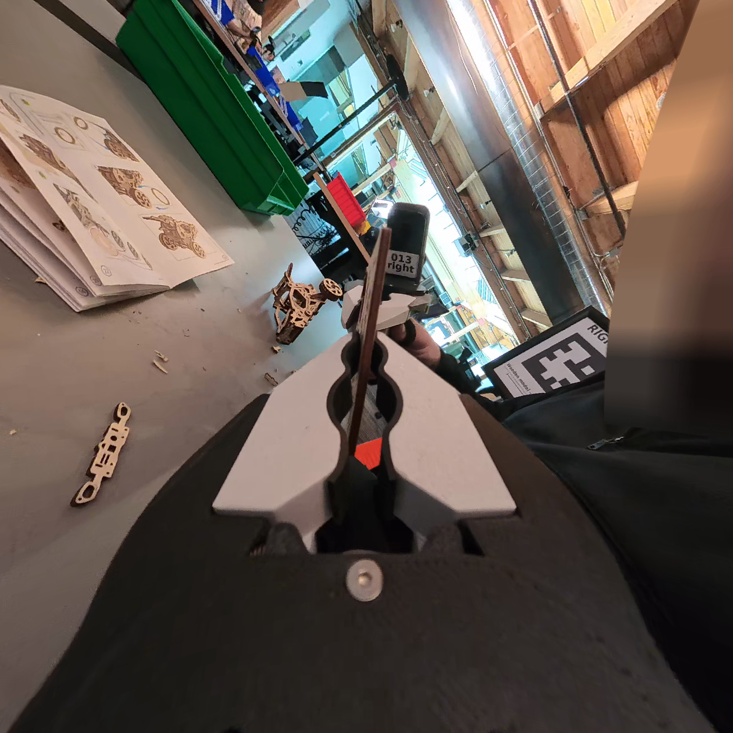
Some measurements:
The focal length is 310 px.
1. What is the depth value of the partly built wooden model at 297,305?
40.2 cm
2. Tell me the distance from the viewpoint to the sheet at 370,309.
11.9 cm
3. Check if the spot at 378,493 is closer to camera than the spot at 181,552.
nope
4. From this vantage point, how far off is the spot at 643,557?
18.3 cm
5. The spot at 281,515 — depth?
6.3 cm
